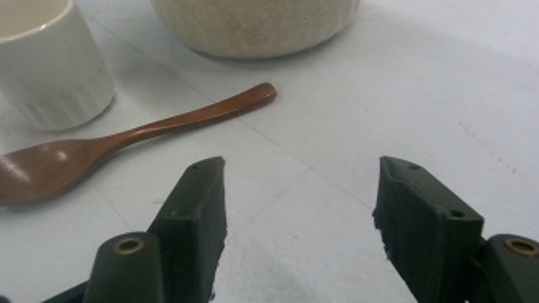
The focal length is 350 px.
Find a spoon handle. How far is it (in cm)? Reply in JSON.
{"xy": [257, 96], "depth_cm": 23.0}
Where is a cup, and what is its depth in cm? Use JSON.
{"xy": [24, 34], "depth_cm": 17.8}
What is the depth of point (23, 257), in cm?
17.3
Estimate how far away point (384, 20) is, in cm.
29.2
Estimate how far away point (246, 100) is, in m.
0.229
